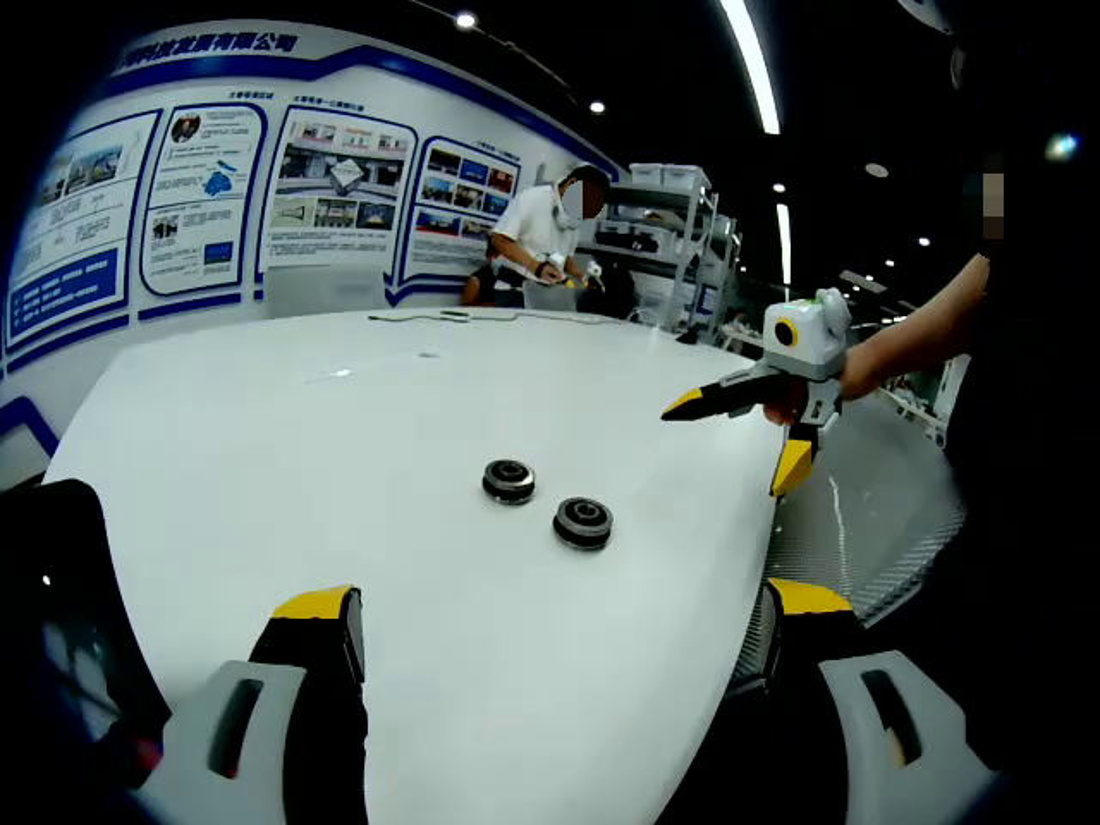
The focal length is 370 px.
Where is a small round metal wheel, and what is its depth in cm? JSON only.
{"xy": [509, 480], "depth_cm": 28.5}
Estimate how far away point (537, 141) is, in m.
2.448
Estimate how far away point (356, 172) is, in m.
1.570
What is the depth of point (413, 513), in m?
0.251
